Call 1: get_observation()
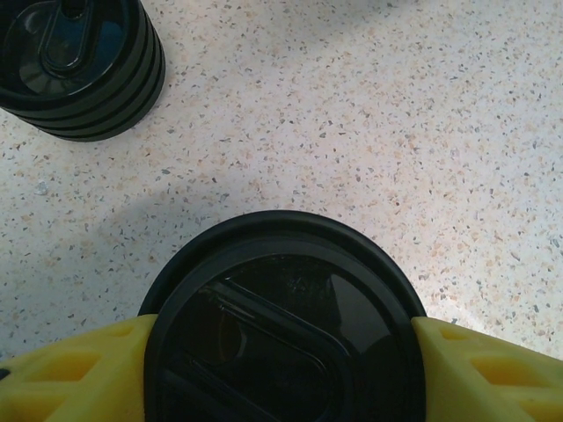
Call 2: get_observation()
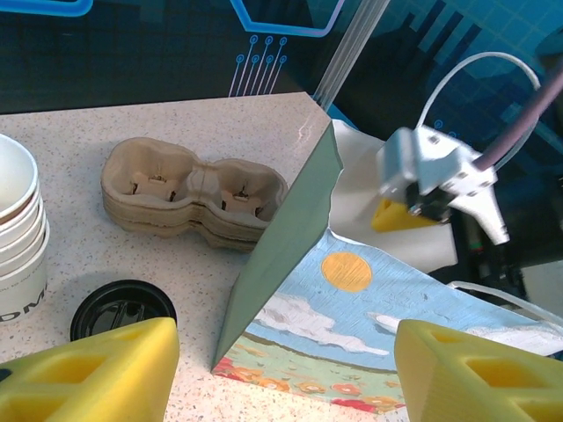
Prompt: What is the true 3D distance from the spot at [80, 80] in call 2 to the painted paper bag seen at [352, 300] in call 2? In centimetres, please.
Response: approximately 51.2 centimetres

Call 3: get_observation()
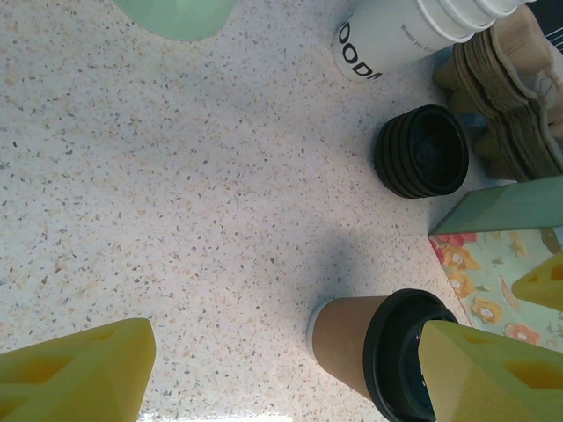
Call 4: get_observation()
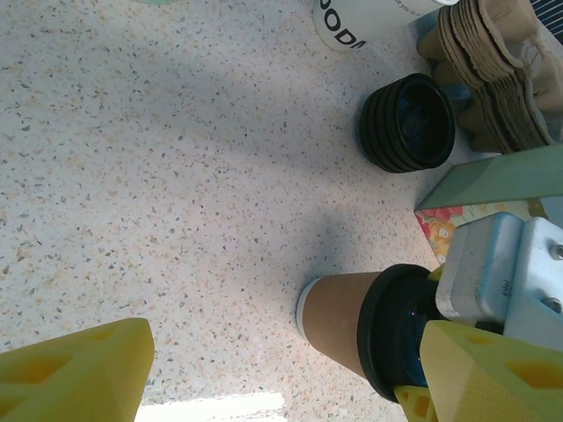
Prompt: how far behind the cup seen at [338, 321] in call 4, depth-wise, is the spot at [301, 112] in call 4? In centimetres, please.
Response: approximately 7.9 centimetres

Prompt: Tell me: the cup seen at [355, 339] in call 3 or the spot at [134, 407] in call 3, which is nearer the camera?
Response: the spot at [134, 407] in call 3

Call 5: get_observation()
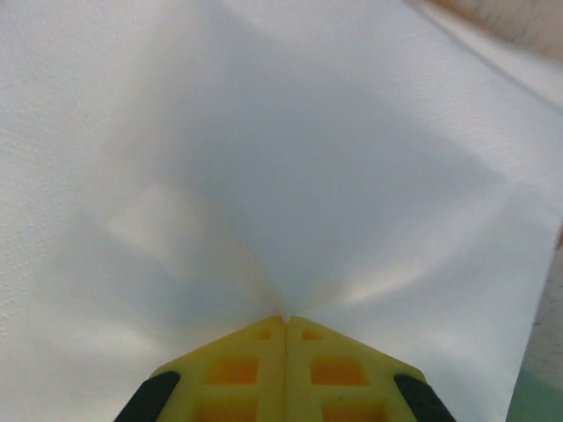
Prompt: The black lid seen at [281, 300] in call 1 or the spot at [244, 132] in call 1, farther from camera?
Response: the spot at [244, 132] in call 1

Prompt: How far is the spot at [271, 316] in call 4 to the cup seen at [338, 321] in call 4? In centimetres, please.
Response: approximately 6.5 centimetres

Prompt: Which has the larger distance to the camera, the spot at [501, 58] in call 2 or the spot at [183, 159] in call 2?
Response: the spot at [501, 58] in call 2

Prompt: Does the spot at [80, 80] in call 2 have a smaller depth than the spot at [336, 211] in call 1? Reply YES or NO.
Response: NO

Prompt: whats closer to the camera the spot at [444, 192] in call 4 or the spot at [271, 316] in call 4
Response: the spot at [271, 316] in call 4

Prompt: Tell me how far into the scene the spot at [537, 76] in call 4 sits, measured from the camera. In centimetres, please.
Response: approximately 41.3 centimetres

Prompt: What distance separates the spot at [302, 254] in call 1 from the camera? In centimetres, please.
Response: approximately 8.6 centimetres

